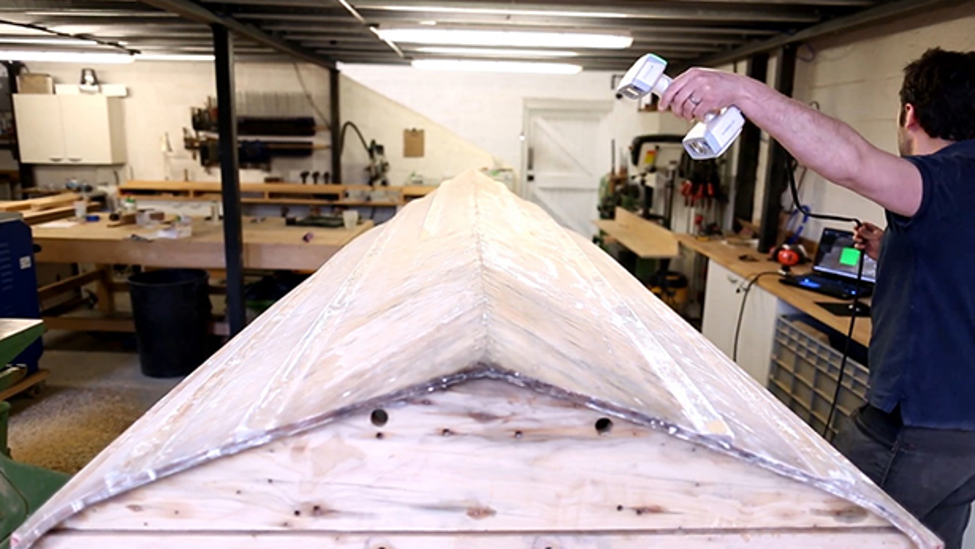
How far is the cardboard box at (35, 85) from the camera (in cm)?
697.7
